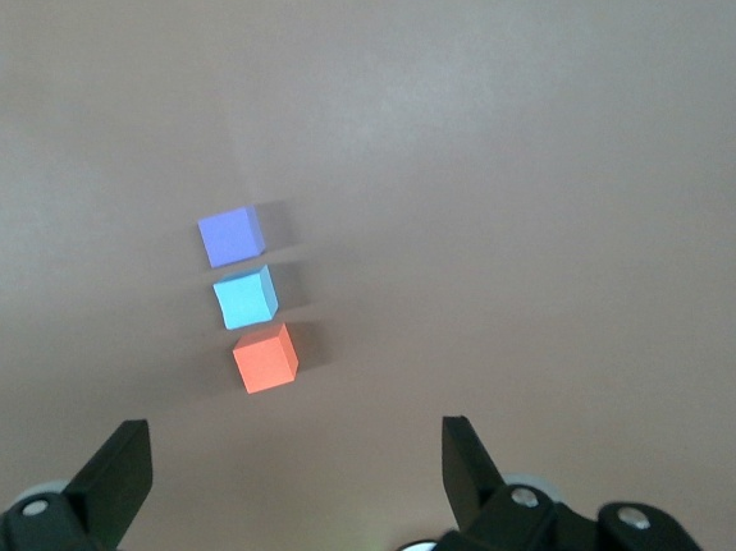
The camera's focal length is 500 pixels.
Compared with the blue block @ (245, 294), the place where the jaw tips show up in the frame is lower.
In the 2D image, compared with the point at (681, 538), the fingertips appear higher.
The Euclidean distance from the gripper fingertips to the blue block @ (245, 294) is 45 cm.
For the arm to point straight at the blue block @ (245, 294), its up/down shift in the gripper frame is 5 cm down.
